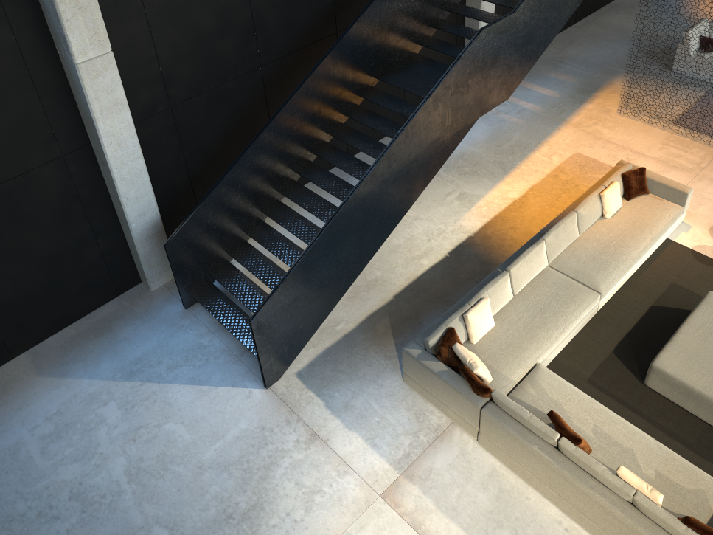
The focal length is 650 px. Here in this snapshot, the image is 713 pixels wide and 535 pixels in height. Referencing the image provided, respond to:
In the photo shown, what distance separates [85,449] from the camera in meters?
7.18

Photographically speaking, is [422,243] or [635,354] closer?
[635,354]

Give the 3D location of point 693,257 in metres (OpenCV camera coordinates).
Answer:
(4.41, -0.14, 8.56)

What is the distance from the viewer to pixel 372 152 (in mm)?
8295

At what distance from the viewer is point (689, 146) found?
1033cm

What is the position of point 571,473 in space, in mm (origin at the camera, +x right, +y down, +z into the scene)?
(1874, 1771, 5996)

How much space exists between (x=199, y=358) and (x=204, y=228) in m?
1.55

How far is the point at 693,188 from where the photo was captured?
9573 millimetres

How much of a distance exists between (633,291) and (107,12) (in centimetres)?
703

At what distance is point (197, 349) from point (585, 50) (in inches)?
392

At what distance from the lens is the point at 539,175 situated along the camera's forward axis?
10.0 m

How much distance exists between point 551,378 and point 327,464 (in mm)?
2458

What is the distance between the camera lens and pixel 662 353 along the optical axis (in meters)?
7.07

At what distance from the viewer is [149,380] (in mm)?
7763

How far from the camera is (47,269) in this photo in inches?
308

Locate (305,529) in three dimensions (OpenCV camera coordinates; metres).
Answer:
(-0.47, 2.40, 6.44)

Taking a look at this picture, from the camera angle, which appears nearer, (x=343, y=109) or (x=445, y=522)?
(x=445, y=522)

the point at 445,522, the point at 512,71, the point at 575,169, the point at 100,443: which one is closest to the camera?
the point at 445,522

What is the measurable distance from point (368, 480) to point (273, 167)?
3905 millimetres

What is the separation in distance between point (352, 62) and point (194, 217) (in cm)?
292

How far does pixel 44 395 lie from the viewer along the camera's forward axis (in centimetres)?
771

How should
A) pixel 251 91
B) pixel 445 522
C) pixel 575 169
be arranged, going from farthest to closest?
pixel 575 169
pixel 251 91
pixel 445 522
